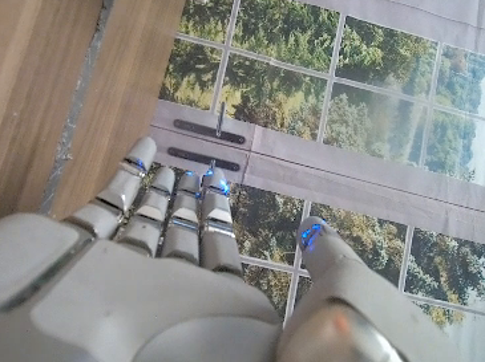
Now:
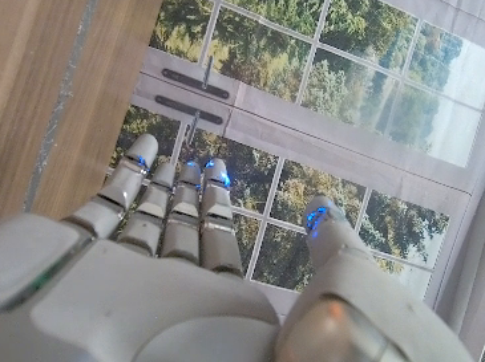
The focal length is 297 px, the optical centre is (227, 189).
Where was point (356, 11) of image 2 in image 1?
[371, 42]
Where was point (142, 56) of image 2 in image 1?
[152, 109]
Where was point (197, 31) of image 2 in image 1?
[207, 79]
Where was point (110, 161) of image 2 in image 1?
hidden
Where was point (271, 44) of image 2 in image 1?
[285, 84]
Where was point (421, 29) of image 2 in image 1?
[443, 52]
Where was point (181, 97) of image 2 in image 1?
[194, 147]
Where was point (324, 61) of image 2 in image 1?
[343, 95]
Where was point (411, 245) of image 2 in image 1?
[469, 289]
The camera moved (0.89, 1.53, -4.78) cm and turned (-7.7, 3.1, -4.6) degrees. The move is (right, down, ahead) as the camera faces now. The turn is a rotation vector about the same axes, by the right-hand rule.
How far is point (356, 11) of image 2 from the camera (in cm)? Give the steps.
Match in image 1: (371, 42)
Lens distortion: small, but non-square pixels can throw off triangulation
Depth ≈ 57.2 cm
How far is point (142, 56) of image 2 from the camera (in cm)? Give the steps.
Match in image 1: (152, 109)
Lens distortion: small, but non-square pixels can throw off triangulation
Depth ≈ 50.2 cm
